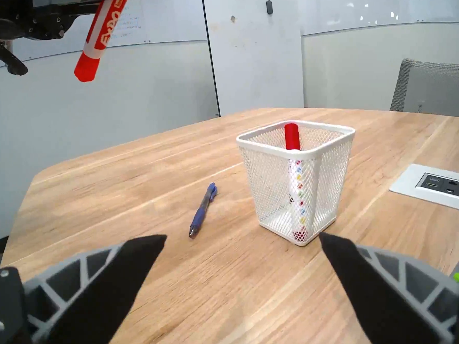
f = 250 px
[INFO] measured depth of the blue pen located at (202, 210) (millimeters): 338
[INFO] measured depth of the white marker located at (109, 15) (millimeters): 165
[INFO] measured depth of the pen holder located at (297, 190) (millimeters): 226
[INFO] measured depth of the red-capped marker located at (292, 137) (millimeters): 296
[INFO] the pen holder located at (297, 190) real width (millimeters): 108
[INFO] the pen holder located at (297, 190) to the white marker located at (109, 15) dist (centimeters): 20.5
